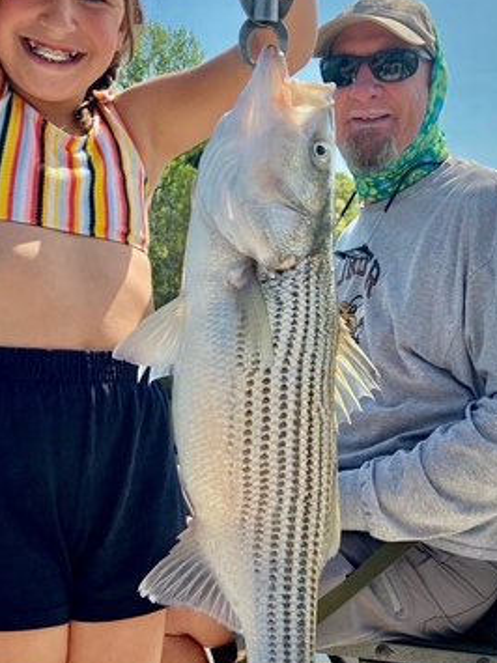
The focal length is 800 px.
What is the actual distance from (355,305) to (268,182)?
3.51 feet

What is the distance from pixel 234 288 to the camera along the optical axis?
1.73 m

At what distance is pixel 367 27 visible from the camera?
3001 mm

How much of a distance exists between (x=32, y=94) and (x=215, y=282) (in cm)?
65

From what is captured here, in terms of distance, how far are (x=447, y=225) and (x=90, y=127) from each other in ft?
3.76

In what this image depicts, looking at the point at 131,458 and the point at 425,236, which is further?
the point at 425,236

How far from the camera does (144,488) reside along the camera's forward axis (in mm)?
1806

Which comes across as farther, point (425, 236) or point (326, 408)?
point (425, 236)

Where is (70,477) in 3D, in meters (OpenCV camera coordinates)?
(-0.38, 0.31, 1.69)

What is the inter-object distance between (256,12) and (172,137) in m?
0.62

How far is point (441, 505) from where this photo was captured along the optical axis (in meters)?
2.22

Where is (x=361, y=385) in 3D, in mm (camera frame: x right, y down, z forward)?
(269, 131, 1911)

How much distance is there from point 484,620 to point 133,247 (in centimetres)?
154

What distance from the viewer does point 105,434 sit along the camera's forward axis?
68.6 inches

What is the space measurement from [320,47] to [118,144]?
135 centimetres

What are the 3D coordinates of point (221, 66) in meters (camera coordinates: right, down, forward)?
(-0.07, -0.73, 2.29)

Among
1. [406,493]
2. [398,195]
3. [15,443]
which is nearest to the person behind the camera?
[15,443]

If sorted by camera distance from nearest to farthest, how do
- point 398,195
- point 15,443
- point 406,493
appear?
point 15,443, point 406,493, point 398,195

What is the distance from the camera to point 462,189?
262 centimetres

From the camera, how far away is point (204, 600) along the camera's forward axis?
5.59ft

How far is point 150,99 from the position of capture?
2261mm

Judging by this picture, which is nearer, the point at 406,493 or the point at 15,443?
the point at 15,443

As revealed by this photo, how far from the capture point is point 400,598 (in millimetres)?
2318
